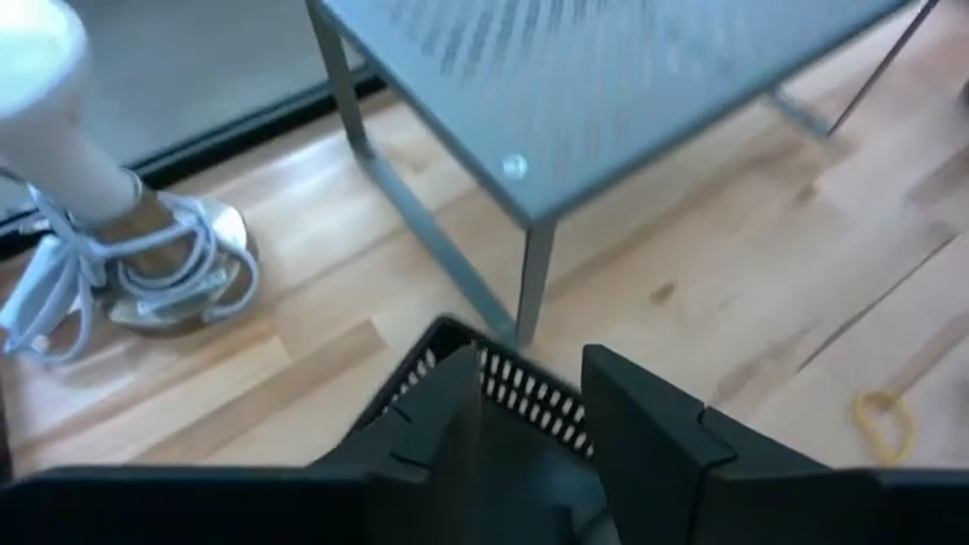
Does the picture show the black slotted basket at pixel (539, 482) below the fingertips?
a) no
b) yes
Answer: b
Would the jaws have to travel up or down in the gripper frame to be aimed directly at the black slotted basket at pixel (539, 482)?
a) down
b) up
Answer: a
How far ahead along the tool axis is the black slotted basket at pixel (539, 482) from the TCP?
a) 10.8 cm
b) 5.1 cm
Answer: a
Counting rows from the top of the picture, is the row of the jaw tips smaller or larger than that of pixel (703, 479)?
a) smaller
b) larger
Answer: a
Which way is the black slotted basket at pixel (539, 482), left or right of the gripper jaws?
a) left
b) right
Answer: b
